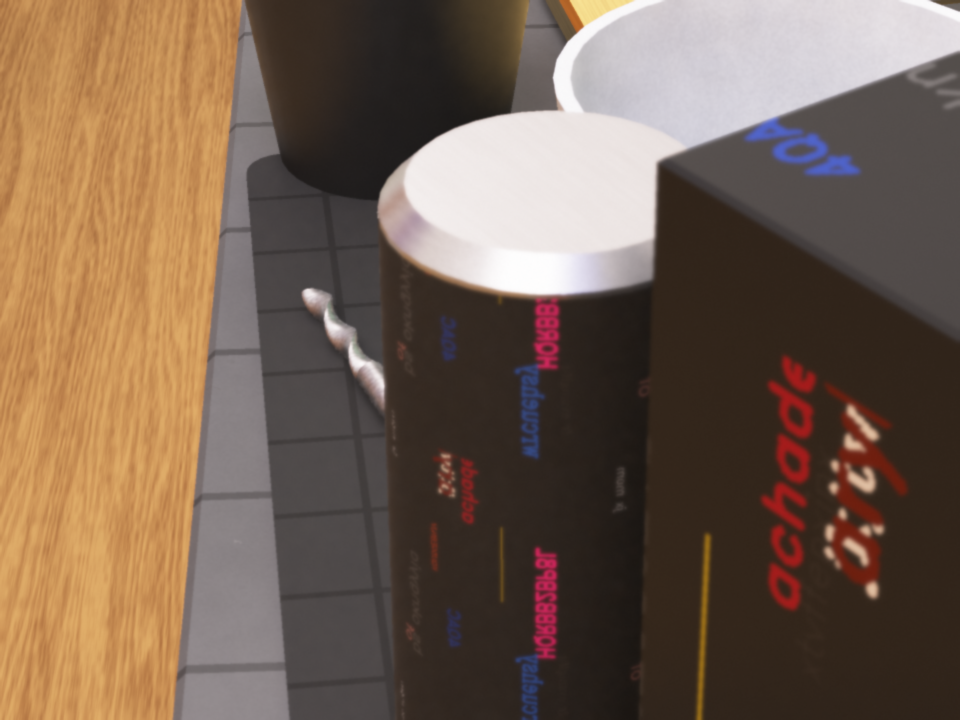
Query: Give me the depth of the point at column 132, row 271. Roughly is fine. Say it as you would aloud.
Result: Two hundred forty-eight centimetres
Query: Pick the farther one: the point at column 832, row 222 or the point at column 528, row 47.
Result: The point at column 528, row 47
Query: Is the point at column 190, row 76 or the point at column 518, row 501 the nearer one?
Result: The point at column 518, row 501
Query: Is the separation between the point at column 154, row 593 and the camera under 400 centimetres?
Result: Yes
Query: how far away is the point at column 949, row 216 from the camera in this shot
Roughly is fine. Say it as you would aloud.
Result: Thirty centimetres
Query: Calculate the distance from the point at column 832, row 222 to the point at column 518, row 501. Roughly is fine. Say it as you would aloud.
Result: Nine centimetres
